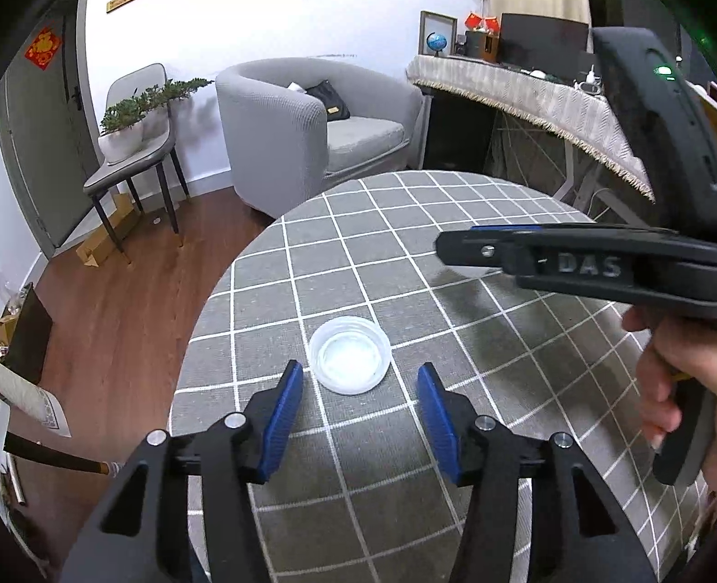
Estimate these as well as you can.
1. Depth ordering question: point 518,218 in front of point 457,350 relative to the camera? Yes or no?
no
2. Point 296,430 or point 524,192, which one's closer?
point 296,430
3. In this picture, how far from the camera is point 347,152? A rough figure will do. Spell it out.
eighty-one centimetres
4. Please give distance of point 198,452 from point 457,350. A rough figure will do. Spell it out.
thirteen centimetres
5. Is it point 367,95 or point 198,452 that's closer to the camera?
point 198,452
